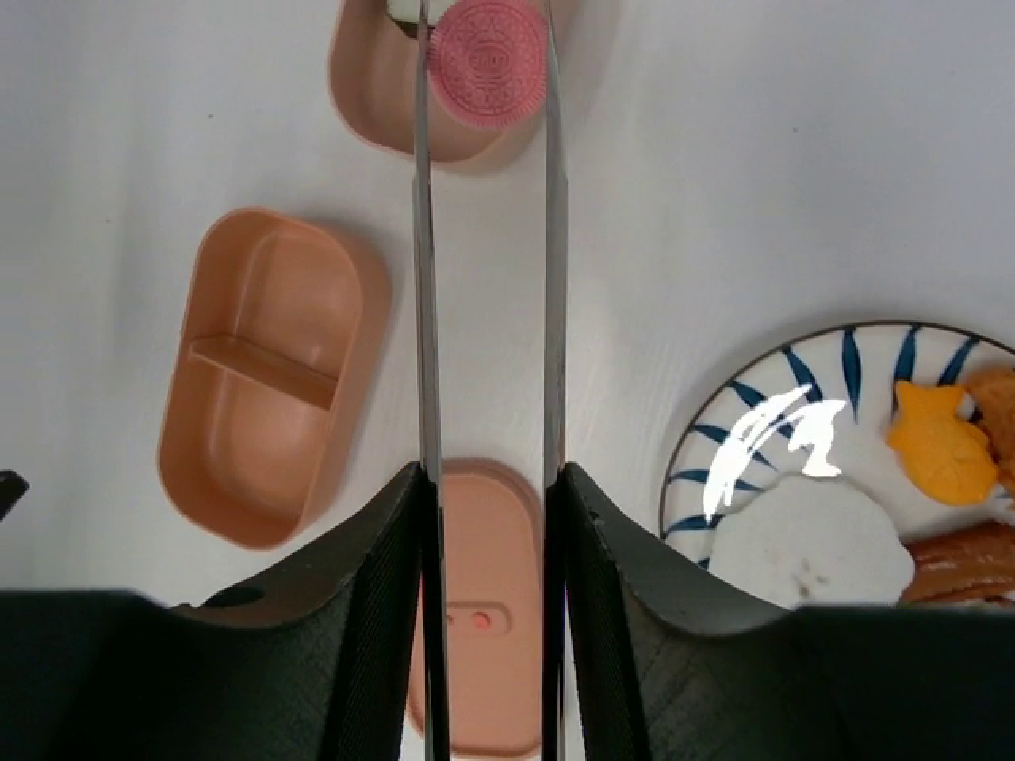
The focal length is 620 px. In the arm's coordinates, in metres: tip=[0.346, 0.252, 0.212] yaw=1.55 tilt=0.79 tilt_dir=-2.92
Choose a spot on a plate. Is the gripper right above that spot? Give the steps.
Plate: pixel (830, 379)
Spot straight below the gripper: (583, 385)
Error right in the picture ≈ 0.121 m
Error up in the picture ≈ 0.008 m
Picture right, in the arm's axes = (cos(yaw), sin(yaw)) = (cos(1.55), sin(1.55)) = (0.021, 1.000)
Picture up, in the arm's axes = (-sin(yaw), cos(yaw)) = (-1.000, 0.021)
Move = error right × picture right + error up × picture up = 0.121 × (0.021, 1.000) + 0.008 × (-1.000, 0.021) = (-0.005, 0.121) m
Target = tip + move = (0.346, 0.252) + (-0.005, 0.121) = (0.341, 0.373) m
Length of the move = √((-0.005)² + 0.121²) = 0.121 m
Lined up (within 0.02 m)? 0.121 ≥ 0.02, so no
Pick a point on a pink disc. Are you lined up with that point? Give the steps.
Pink disc: pixel (487, 43)
Spot straight below the gripper: (583, 385)
Error right in the picture ≈ 0.000 m
Error up in the picture ≈ 0.095 m
Picture right, in the arm's axes = (cos(yaw), sin(yaw)) = (cos(1.55), sin(1.55)) = (0.021, 1.000)
Picture up, in the arm's axes = (-sin(yaw), cos(yaw)) = (-1.000, 0.021)
Move = error right × picture right + error up × picture up = 0.000 × (0.021, 1.000) + 0.095 × (-1.000, 0.021) = (-0.095, 0.002) m
Target = tip + move = (0.346, 0.252) + (-0.095, 0.002) = (0.251, 0.254) m
Length of the move = √((-0.095)² + 0.002²) = 0.095 m
Lined up (within 0.02 m)? 0.095 ≥ 0.02, so no
